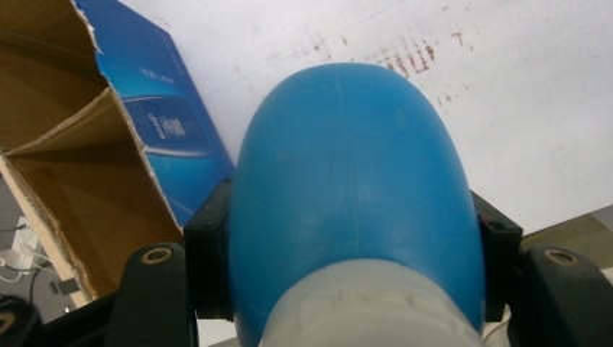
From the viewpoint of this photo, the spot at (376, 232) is 7 centimetres away.
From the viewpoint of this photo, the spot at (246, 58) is 36 centimetres away.
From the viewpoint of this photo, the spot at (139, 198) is 34 centimetres away.
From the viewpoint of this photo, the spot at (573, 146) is 35 centimetres away.
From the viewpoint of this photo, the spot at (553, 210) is 36 centimetres away.
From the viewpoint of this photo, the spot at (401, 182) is 7 centimetres away.
